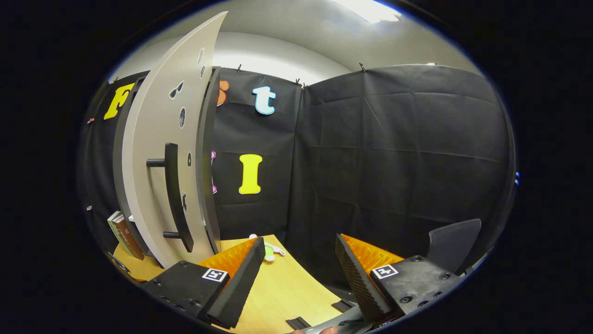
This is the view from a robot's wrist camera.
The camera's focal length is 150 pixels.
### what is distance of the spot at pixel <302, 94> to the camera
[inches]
Depth: 44.8 inches.

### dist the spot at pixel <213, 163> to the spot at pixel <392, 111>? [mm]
My estimate is 1067 millimeters.

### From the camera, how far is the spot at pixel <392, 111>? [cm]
It's roughly 60.1 centimeters from the lens.

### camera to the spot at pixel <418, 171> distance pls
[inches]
Looks like 20.5 inches.

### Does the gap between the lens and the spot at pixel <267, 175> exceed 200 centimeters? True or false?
False

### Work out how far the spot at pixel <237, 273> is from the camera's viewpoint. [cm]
Looks like 7.4 centimeters.

